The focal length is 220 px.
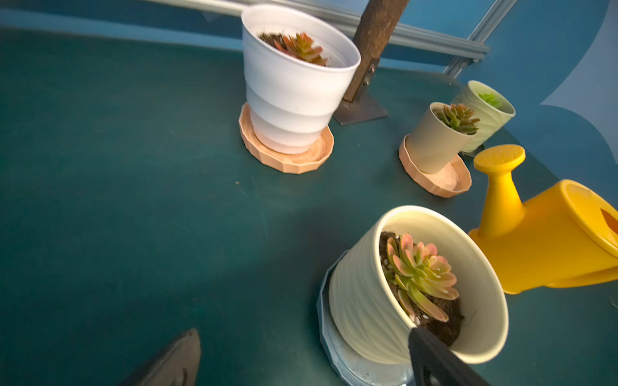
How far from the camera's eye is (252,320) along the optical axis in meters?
0.19

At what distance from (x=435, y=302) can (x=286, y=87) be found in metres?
0.22

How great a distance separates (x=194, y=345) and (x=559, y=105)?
32.45 inches

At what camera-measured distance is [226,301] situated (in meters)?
0.19

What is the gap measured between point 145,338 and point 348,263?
0.16m

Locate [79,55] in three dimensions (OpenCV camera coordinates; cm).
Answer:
(-30.7, -18.8, 29.5)

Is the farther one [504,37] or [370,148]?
[504,37]

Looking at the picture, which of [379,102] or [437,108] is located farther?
[379,102]

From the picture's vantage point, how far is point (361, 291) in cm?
14.8

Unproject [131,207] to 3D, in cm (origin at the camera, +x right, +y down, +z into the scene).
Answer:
(-16.7, 0.6, 20.8)

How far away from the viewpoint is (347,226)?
0.873 feet

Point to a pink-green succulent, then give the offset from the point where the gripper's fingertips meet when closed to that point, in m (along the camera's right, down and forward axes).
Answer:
[418, 277], offset (0.083, 0.002, 0.064)

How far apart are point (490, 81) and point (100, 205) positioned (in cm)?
89.3

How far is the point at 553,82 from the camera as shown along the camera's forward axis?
51.8 centimetres

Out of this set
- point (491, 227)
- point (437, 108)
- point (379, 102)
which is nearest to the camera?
point (491, 227)

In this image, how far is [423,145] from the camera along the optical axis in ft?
1.10

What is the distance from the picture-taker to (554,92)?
1.703 feet

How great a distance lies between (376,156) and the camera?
35.5cm
